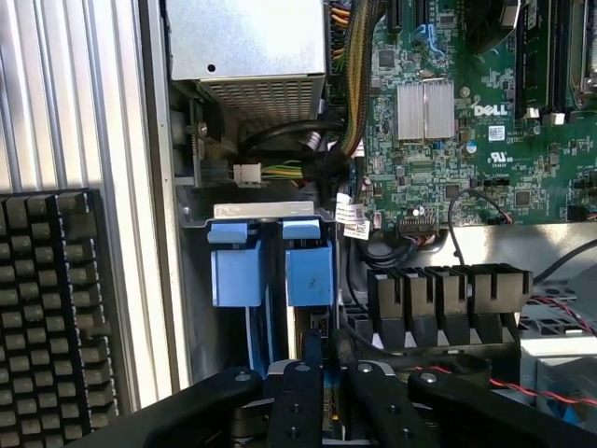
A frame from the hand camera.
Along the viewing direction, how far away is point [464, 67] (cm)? 28.8 cm
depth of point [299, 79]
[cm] 15.3 cm
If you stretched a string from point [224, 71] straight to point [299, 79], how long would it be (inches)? 1.2 in
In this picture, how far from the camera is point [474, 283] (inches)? 9.1 in
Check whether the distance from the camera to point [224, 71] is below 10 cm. no
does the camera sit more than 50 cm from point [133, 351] no
